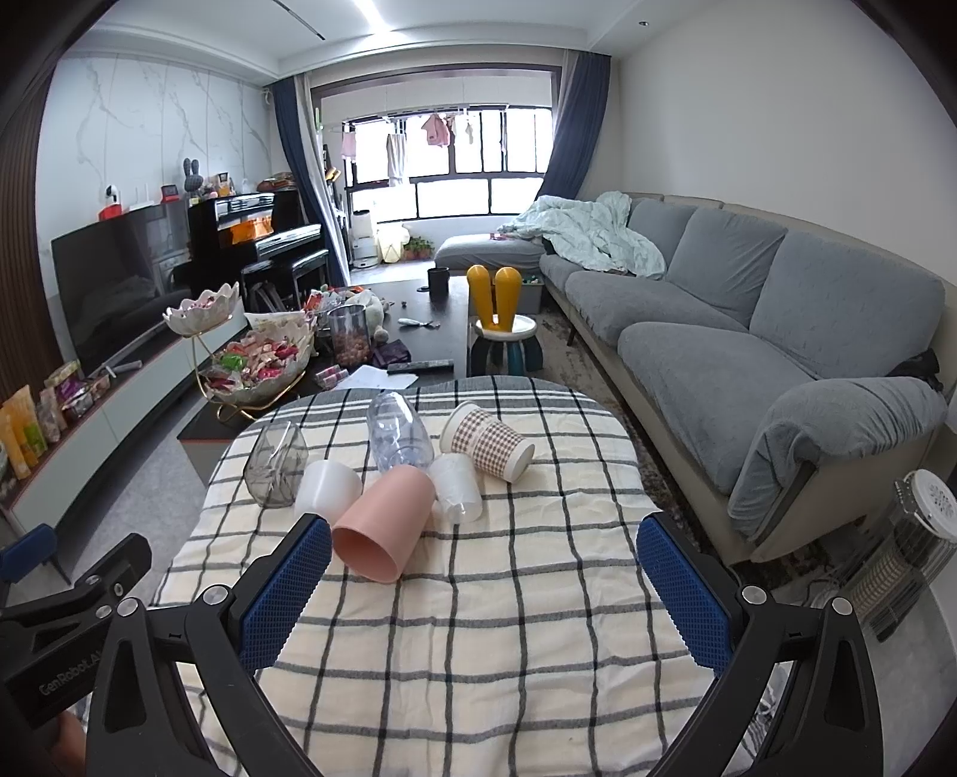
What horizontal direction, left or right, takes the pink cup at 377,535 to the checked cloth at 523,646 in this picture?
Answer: Right.
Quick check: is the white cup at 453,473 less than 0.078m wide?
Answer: Yes.
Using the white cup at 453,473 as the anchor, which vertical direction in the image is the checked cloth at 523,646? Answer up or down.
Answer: Down.
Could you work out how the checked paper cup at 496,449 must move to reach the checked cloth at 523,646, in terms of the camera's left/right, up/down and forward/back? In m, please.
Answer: Right 0.019m; down 0.151m; back 0.139m.
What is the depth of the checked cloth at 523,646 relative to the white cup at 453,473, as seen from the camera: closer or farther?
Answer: Closer.
